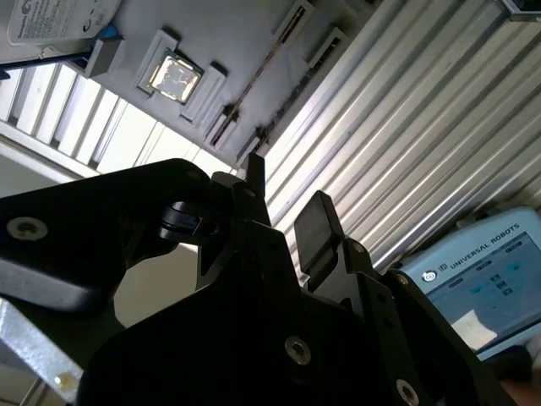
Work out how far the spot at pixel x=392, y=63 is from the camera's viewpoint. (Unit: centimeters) 30.0 centimeters
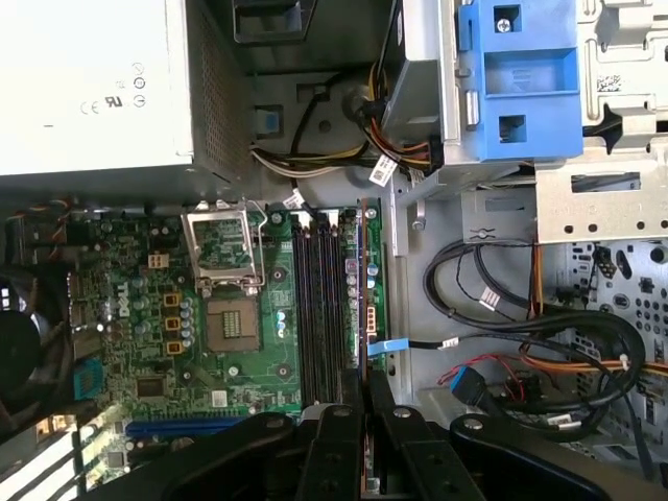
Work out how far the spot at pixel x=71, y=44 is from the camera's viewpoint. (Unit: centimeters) 17.3 centimeters
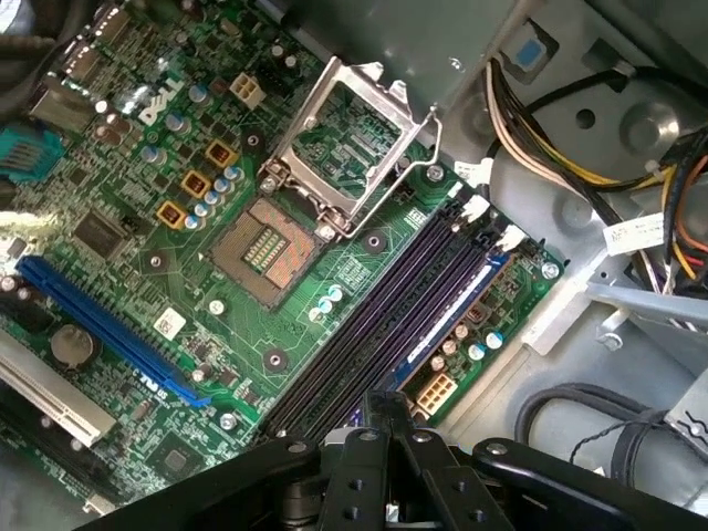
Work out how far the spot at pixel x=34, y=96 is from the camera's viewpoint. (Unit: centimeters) 17.6 centimeters
